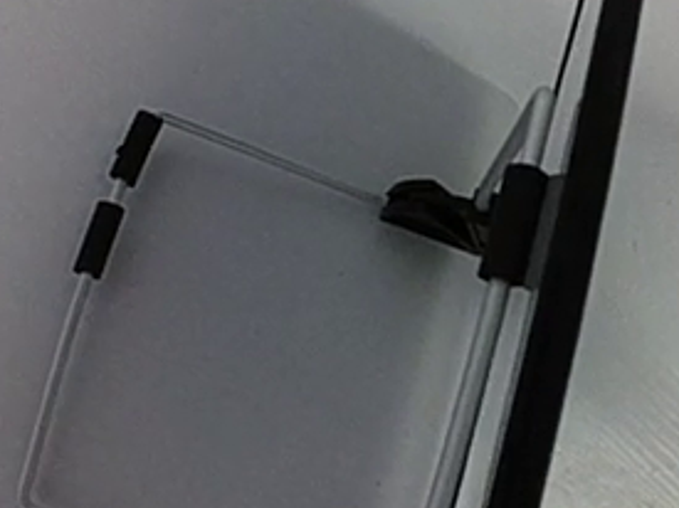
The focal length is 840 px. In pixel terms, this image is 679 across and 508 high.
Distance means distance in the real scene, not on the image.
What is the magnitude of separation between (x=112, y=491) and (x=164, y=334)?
0.198ft

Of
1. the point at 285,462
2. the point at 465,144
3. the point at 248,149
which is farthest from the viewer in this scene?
the point at 465,144

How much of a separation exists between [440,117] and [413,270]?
0.068 meters

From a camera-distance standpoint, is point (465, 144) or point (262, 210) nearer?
point (262, 210)

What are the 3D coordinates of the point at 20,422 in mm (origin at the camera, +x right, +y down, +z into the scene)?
(-115, 60, 285)

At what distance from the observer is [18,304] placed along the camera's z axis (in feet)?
0.971

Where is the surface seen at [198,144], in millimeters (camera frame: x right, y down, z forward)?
(-55, -42, 325)

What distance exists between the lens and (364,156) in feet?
1.103

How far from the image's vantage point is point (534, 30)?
370 millimetres

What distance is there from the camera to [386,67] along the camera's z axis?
349mm

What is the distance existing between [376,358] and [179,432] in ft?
0.258

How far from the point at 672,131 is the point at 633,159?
29 mm

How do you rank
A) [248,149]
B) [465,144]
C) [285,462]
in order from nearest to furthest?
[285,462], [248,149], [465,144]

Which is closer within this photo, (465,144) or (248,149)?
(248,149)

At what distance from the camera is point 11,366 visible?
289 mm

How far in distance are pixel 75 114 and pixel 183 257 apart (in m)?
0.073

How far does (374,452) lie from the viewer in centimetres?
30.5

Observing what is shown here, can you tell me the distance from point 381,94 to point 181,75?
0.273 feet

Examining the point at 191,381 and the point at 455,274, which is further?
the point at 455,274

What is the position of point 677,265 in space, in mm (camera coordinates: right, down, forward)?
(149, 6, 350)

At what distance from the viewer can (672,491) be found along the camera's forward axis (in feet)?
1.053

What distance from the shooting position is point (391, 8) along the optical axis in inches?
14.09

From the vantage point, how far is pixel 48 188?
309 mm
